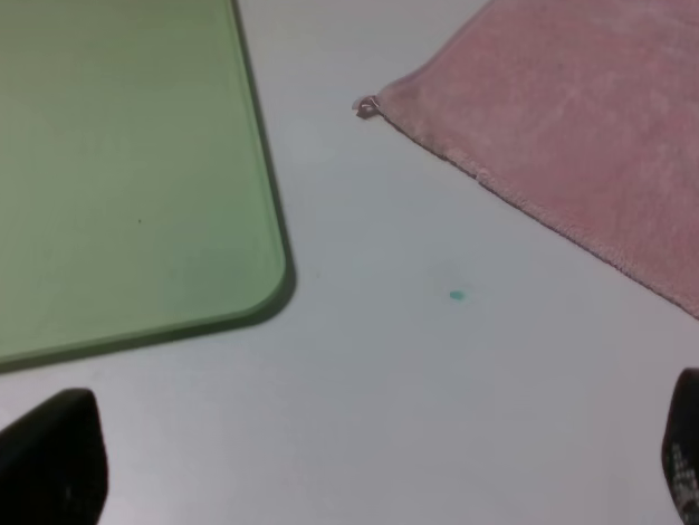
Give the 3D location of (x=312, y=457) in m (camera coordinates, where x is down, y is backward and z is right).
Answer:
(0.103, -0.361, -0.020)

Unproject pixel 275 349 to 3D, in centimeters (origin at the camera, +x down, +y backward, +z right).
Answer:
(5.0, -39.3, -4.3)

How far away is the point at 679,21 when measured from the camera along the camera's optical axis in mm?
539

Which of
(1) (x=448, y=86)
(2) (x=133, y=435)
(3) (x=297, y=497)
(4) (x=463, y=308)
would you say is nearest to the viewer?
(2) (x=133, y=435)

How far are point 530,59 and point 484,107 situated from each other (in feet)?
0.21

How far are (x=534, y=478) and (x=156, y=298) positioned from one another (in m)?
0.24

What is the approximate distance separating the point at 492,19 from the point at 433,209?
0.646 feet

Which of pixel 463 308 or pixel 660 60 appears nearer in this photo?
pixel 463 308

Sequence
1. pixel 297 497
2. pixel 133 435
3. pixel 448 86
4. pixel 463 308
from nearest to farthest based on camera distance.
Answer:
1. pixel 133 435
2. pixel 297 497
3. pixel 463 308
4. pixel 448 86

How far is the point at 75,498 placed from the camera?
87 millimetres

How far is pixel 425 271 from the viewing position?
16.71 inches

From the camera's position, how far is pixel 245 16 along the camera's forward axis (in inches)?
21.57

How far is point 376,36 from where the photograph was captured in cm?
53.9

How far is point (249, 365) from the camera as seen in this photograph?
388mm

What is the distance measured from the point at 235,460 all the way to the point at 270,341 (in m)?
0.07

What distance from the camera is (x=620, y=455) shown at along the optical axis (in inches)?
4.34

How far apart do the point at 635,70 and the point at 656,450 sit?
0.48 m

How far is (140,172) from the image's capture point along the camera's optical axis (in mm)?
458

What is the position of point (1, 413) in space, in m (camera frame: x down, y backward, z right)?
(0.082, -0.370, -0.187)

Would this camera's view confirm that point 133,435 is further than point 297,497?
No

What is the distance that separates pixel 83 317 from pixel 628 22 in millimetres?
461

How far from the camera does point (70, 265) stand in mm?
419

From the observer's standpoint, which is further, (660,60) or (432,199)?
(660,60)
